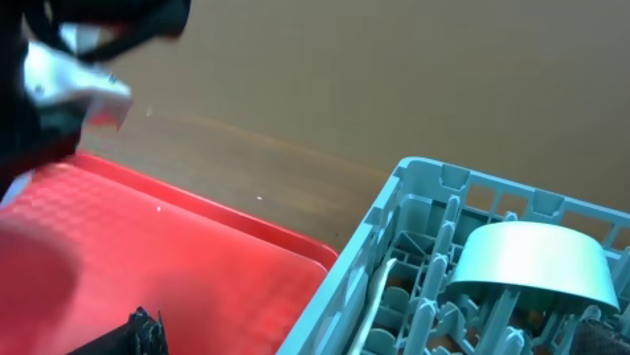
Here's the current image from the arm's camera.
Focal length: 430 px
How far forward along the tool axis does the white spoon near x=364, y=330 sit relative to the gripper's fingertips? About 15.5 centimetres along the axis.
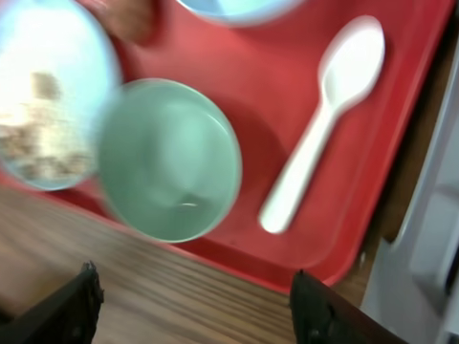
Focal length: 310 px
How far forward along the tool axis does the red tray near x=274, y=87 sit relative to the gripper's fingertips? About 16.7 centimetres along the axis.
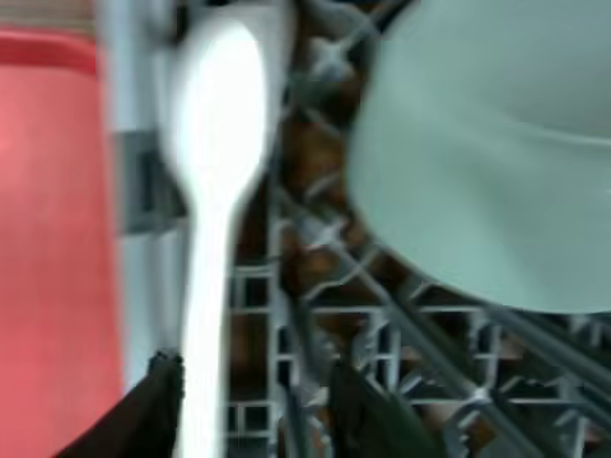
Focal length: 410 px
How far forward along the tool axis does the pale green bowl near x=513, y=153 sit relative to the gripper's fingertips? About 4.0 centimetres along the axis.
